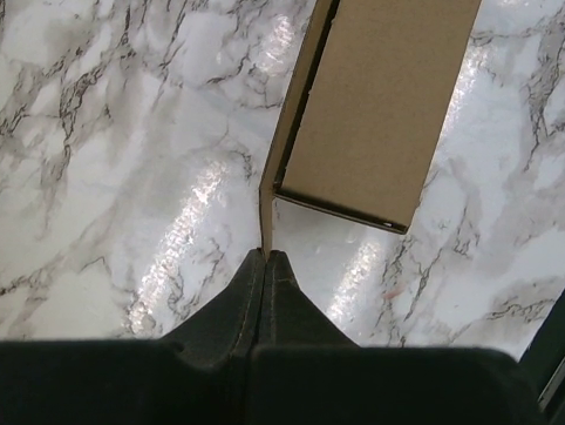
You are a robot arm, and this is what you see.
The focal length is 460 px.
If you measured straight from the paper box near (396,68) to the spot at (557,325) with a ruler, what would you get in inches? Number only. Answer: 8.3
Report the depth value at the paper box near (396,68). [inches] Number only. Answer: 6.5
Say the depth of the spot at (216,71). [inches] Number only. Answer: 10.1
Report the point-to-point distance between the spot at (429,258) and the spot at (203,254). [inches] Number only. Answer: 5.3
how far is the spot at (433,274) from the spot at (381,63) in real life
[inches] Number only. Answer: 6.0
